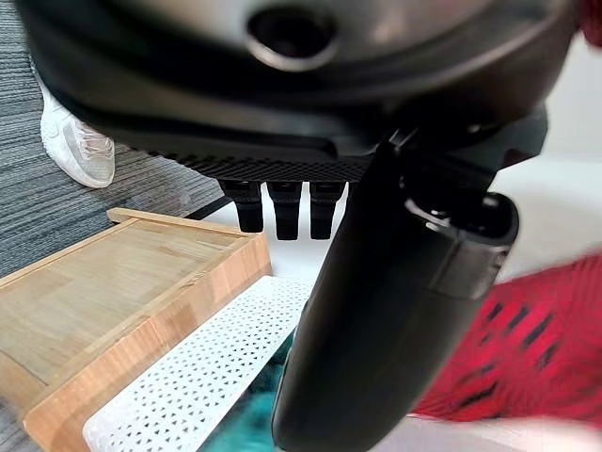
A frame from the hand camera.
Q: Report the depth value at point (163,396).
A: Approximately 31.9 centimetres.
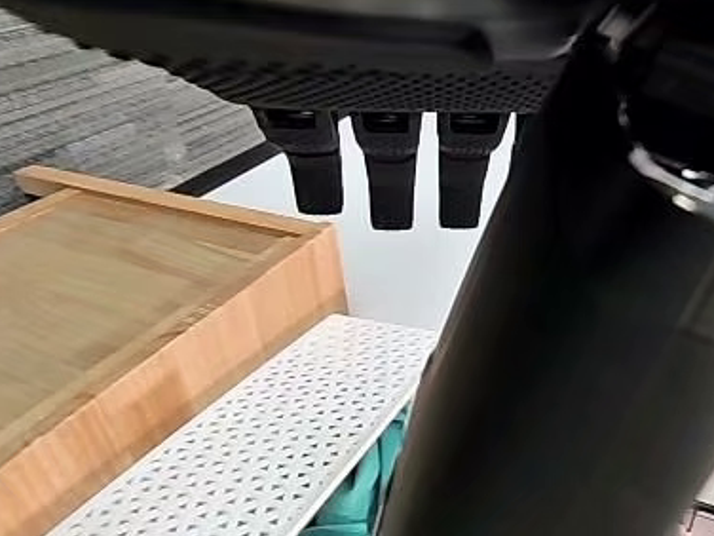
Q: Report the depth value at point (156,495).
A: Approximately 38.8 centimetres.
